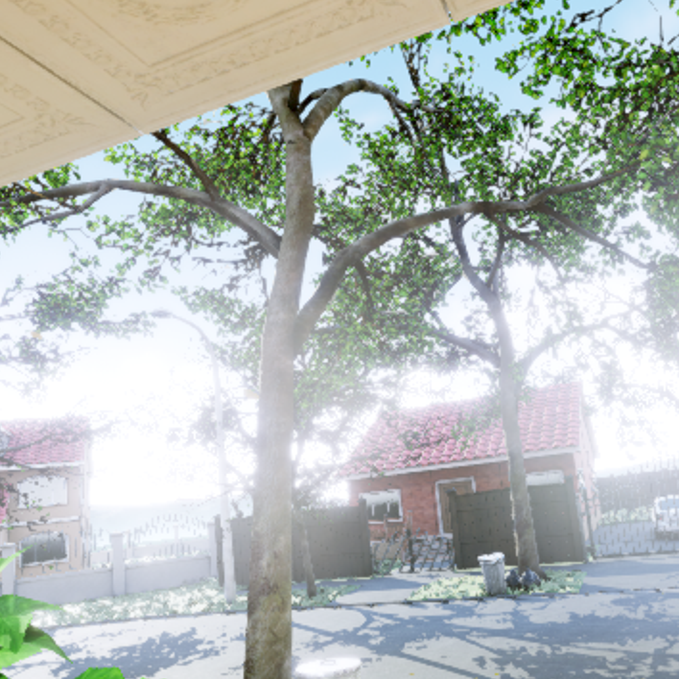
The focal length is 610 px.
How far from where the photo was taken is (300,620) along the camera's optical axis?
1449 centimetres

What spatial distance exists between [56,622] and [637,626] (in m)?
17.3

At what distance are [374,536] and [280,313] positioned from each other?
1750cm

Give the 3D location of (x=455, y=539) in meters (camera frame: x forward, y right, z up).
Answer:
(18.70, 3.78, -6.49)

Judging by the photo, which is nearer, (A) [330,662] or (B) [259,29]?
(B) [259,29]

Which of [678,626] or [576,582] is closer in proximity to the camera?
[678,626]

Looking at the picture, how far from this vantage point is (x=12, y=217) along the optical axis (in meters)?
14.2

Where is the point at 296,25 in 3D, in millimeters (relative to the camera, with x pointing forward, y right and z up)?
(1680, -86, 767)

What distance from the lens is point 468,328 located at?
75.9 feet

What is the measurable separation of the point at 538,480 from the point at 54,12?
24.1 meters

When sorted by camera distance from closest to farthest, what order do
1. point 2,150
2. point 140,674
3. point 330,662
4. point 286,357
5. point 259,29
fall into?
point 259,29, point 2,150, point 330,662, point 286,357, point 140,674

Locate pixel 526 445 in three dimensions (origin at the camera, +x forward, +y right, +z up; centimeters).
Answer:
(2331, 755, -432)

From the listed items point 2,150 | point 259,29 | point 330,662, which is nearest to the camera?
point 259,29

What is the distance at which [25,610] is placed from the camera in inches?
117

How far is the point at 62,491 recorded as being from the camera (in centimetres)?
3501

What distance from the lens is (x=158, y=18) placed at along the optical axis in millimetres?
1659

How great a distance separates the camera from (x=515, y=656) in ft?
28.6

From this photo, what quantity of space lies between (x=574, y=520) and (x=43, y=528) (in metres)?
28.6

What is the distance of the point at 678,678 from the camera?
6.76 metres

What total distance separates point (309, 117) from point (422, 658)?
28.9ft

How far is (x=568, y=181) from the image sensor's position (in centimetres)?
1648

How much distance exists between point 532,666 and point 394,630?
4.28m

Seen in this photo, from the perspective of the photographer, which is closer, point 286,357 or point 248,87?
point 248,87
